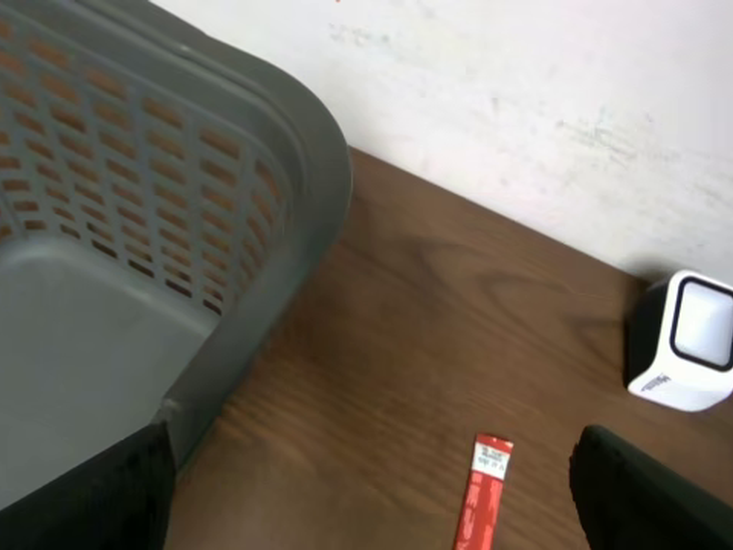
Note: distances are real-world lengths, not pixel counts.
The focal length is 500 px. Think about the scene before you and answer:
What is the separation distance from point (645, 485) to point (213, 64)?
0.786ft

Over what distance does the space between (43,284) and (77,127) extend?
167 mm

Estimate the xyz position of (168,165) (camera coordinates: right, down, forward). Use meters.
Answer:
(-0.118, -0.065, 0.296)

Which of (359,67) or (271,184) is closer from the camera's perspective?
(271,184)

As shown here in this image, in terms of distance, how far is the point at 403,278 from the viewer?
1.724 ft

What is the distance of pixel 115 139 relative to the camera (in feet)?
1.01

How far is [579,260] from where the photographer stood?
1.937 feet

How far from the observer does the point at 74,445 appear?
1.213 ft

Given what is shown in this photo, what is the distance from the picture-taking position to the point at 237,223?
0.31 meters

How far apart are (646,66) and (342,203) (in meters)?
0.35

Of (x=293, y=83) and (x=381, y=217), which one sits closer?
(x=293, y=83)

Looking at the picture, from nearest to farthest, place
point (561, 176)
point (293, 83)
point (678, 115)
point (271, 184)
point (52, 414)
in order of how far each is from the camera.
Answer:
1. point (293, 83)
2. point (271, 184)
3. point (52, 414)
4. point (678, 115)
5. point (561, 176)

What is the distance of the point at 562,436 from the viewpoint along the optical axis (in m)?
0.48

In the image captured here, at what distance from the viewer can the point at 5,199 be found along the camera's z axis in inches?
15.17

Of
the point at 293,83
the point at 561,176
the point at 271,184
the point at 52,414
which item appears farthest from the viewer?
the point at 561,176

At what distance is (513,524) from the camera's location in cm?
42.9

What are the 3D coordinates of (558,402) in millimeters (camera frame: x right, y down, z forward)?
(192, 128, 494)

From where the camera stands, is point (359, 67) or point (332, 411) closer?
point (332, 411)

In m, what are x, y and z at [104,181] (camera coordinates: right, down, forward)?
(-0.179, -0.064, 0.340)

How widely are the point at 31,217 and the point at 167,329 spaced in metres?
0.14

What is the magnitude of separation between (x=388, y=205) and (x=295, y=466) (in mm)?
297

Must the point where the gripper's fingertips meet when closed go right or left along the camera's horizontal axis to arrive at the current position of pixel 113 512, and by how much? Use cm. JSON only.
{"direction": "left", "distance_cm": 3.8}

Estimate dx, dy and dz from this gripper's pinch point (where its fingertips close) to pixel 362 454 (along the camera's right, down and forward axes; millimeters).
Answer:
(-3, 122, 335)

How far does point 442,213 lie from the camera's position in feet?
1.90

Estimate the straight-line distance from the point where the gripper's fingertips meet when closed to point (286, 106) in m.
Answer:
0.18

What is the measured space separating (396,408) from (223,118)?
0.30 metres

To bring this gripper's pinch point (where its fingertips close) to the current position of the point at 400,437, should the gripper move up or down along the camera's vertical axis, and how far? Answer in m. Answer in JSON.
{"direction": "down", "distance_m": 0.112}
